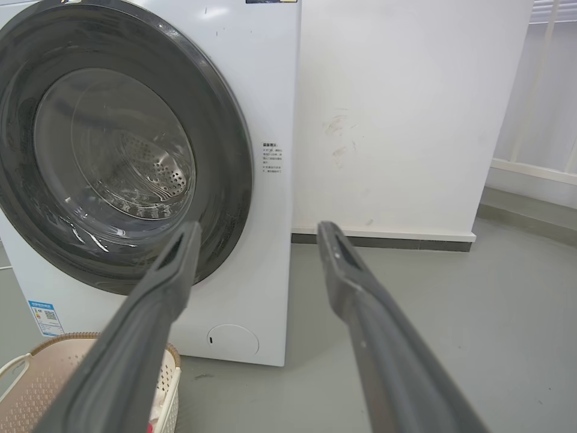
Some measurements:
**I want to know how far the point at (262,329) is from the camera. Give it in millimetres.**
612 mm

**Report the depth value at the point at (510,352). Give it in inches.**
30.0 in

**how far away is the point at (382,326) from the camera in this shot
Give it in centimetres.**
7.5 cm

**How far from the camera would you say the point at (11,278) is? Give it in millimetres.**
912 mm

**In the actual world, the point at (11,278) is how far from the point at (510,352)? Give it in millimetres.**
1511 mm

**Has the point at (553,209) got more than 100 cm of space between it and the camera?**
Yes

